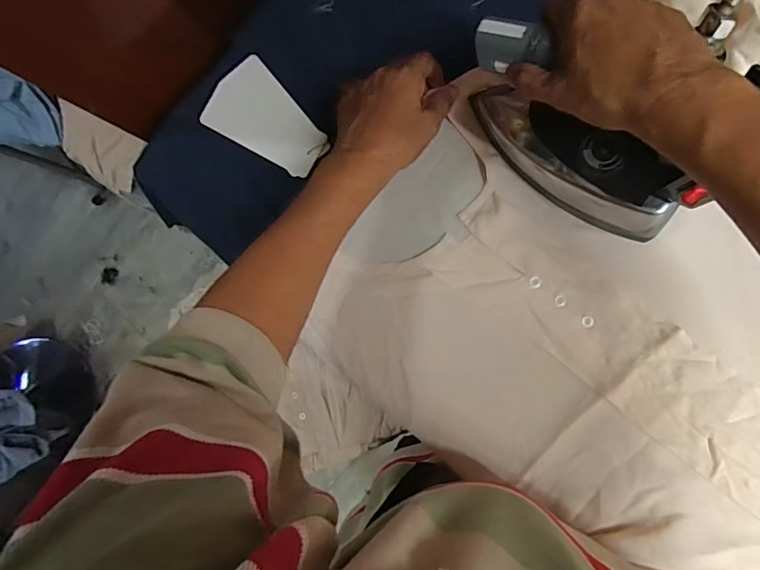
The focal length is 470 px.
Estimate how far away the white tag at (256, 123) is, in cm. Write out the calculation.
Opposite edges: (217, 83), (328, 147)
Actual size ≈ 11.8 cm
Size in pixels = √((328 − 217)² + (147 − 83)²) = 128 px
Depth = focal length × actual size ÷ size in pixels = 470 × 11.8 ÷ 128 = 43.3 cm
